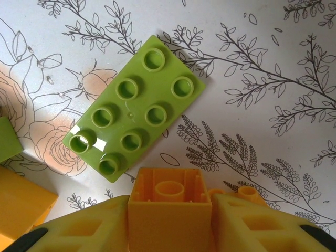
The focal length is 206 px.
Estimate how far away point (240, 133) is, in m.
0.102
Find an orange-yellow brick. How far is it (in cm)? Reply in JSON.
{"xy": [168, 197], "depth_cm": 7.6}
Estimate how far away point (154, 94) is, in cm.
8.7
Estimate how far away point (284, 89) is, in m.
0.098
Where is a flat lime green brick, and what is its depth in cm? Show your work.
Pixel: (133, 129)
Endpoints: (84, 161), (180, 60)
Size in the image = sqrt((180 - 84)^2 + (161 - 60)^2) = 139 px
Real size: about 6.1 cm
Distance from the camera = focal length * real size / size in the image = 206 * 6.1 / 139 = 9.0 cm
